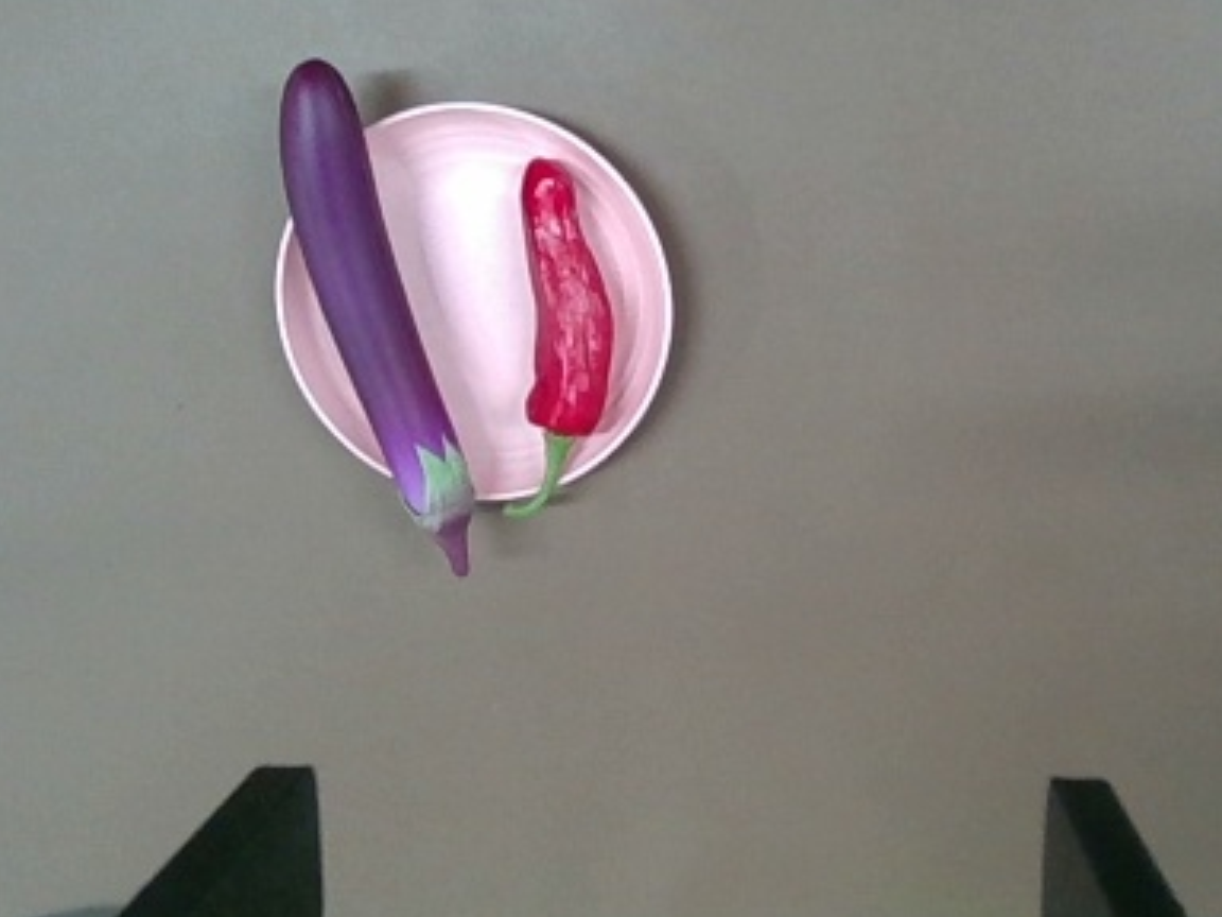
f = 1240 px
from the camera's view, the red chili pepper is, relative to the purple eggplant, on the right.
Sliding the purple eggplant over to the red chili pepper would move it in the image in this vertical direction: down.
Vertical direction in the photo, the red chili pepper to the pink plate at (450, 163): up.
